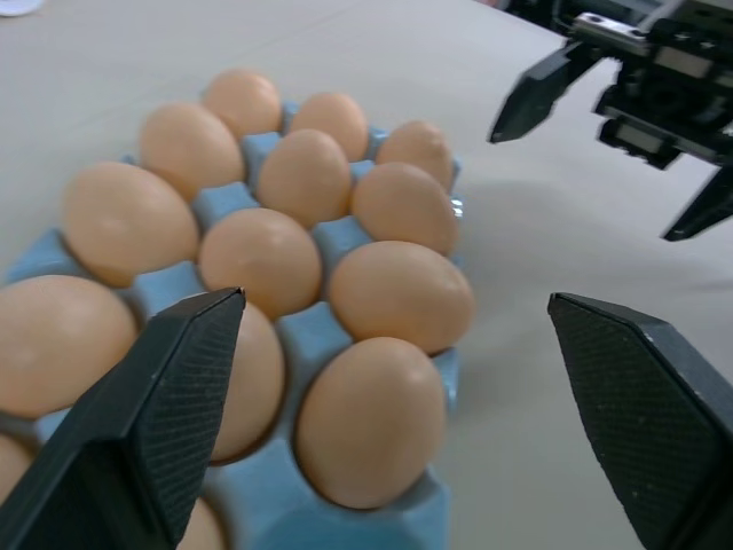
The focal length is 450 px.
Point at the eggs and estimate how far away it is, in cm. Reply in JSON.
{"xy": [399, 296], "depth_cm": 14.3}
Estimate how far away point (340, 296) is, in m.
0.148
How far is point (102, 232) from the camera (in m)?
0.144
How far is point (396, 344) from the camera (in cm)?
13.1
